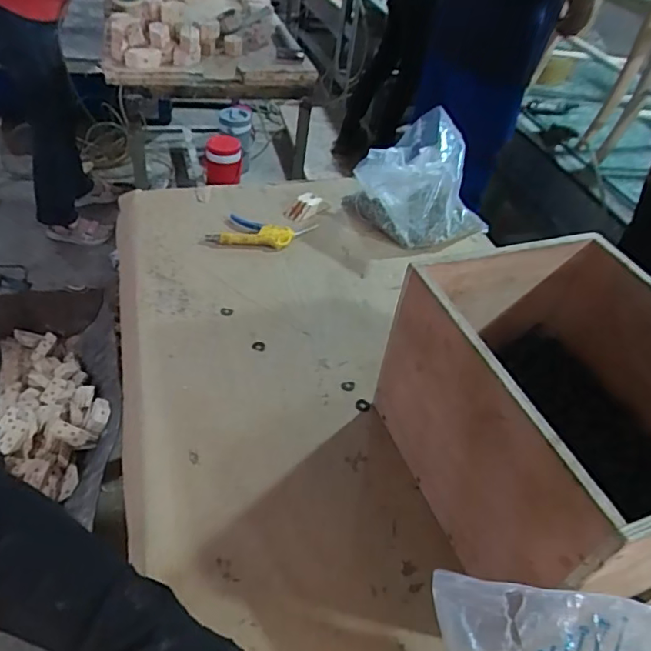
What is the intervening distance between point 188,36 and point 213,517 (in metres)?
1.527

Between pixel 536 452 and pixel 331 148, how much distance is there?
8.068 feet

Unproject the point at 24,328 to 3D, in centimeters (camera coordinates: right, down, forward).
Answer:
(-97.9, 0.9, 176.4)

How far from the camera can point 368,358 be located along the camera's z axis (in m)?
0.784

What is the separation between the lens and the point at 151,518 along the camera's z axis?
0.582 metres

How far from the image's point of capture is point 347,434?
0.690 meters

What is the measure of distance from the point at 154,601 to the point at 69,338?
158.7 centimetres

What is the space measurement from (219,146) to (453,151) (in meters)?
1.628

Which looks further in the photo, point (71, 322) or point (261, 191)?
point (71, 322)

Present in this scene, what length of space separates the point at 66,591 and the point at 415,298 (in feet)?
1.284

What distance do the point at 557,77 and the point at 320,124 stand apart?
1213mm

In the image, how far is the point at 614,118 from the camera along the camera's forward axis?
5.048ft

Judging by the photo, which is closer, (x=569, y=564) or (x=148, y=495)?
(x=569, y=564)

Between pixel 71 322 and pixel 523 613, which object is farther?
pixel 71 322

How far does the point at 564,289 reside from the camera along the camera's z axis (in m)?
0.671

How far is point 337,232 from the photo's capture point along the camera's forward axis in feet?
3.310

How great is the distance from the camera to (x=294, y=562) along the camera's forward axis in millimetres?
565

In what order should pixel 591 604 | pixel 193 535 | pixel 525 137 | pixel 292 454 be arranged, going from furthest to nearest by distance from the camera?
pixel 525 137 > pixel 292 454 > pixel 193 535 > pixel 591 604

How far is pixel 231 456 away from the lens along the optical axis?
0.647 metres

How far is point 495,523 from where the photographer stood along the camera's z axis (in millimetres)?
515

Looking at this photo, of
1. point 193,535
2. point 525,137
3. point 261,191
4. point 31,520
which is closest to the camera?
point 31,520

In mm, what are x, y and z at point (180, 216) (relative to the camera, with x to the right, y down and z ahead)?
(-272, -204, 1016)

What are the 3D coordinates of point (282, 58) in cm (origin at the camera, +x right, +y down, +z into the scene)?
(-13.2, -82.7, 168.2)
